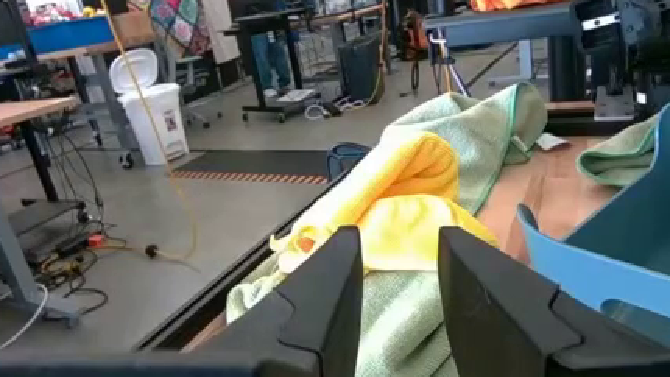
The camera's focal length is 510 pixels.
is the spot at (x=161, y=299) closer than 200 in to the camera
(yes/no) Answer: Yes.
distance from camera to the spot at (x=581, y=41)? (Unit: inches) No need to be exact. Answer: 21 in.
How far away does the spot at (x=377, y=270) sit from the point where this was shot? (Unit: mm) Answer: 372 mm.
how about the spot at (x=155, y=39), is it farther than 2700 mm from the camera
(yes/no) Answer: Yes.
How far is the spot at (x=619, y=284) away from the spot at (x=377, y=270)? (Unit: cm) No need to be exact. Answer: 18 cm.
